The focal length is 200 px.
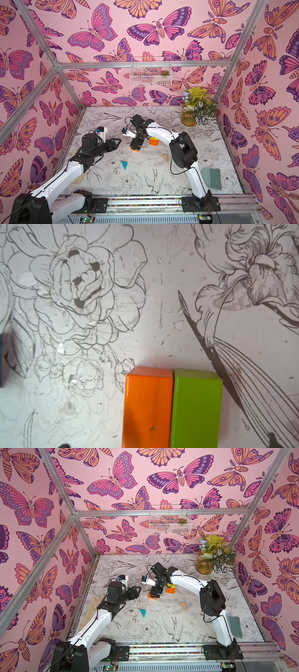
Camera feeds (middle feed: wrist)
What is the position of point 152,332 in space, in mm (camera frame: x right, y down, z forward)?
(3, -3, 151)

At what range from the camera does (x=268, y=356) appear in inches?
5.55

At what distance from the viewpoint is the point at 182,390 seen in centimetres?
12.1

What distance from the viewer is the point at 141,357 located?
0.153 m

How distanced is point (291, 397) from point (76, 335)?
0.556 ft

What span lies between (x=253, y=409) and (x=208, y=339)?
61 mm

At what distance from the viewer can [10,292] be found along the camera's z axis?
16.4cm

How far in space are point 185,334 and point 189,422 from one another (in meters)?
0.059

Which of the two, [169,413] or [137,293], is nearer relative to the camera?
[169,413]

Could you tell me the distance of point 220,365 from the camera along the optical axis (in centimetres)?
14.5

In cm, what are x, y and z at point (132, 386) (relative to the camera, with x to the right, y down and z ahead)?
(-1.0, 2.9, 12.5)

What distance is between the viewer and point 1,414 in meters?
0.166

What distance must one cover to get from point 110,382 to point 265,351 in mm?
121

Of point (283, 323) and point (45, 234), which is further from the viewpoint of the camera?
point (45, 234)

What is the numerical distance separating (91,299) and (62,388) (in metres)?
0.068

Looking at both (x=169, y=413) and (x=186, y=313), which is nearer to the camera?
(x=169, y=413)

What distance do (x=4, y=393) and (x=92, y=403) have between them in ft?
0.231

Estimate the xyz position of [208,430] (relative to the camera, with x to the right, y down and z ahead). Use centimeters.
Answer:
(3.7, 5.5, 11.9)

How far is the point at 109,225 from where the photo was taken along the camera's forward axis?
15.5cm

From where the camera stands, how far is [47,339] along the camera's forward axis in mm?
161

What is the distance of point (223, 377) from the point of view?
0.476 feet
